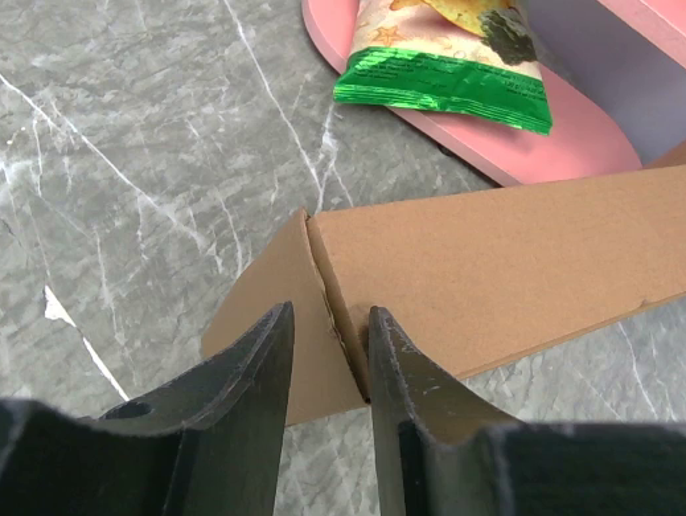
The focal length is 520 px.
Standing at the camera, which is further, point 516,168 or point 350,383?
point 516,168

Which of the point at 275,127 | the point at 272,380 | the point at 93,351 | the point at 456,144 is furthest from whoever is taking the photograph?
the point at 456,144

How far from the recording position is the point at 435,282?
0.166 m

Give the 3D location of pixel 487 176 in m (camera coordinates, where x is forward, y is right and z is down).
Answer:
(0.478, 0.134, -0.075)

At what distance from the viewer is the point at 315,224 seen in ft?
0.518

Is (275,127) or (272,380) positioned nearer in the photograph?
(272,380)

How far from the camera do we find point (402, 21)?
1.265 ft

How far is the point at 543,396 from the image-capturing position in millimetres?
401

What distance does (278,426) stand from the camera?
0.120 meters

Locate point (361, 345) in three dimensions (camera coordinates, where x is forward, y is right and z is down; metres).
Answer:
(0.149, 0.005, 0.025)

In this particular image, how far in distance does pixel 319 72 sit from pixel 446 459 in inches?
17.51

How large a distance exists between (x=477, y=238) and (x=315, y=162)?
246mm

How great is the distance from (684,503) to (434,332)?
5.07 inches

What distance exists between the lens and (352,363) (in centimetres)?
15.3

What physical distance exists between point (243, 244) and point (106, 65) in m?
0.164

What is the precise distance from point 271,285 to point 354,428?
0.178m

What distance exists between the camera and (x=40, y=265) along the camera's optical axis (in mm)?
297

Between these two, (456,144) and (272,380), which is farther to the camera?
(456,144)

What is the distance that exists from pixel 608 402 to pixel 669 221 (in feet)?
0.822

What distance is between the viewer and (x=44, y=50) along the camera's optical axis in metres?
0.354

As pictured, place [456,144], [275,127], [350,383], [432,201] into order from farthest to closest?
[456,144] → [275,127] → [432,201] → [350,383]

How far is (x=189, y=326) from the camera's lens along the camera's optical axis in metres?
0.316

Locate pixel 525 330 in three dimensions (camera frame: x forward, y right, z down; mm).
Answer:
(172, 61, 24)
